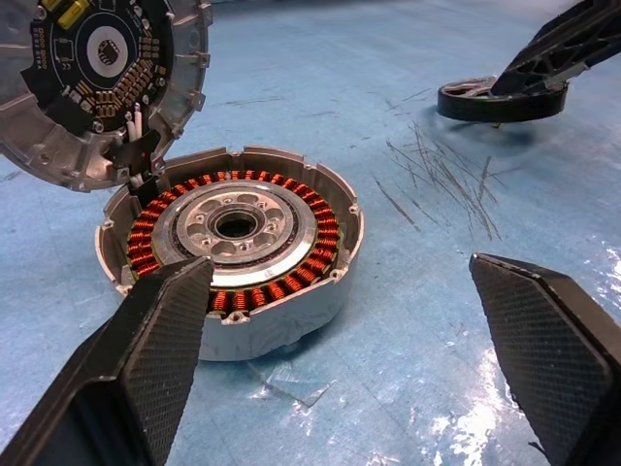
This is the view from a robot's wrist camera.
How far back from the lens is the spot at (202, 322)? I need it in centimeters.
about 10.0cm
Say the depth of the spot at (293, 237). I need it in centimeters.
about 13.7cm
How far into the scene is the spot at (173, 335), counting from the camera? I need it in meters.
about 0.076m
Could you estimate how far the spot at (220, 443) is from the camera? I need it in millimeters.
about 107mm
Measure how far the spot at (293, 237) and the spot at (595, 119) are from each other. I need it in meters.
about 0.301m
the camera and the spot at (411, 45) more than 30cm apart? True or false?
true
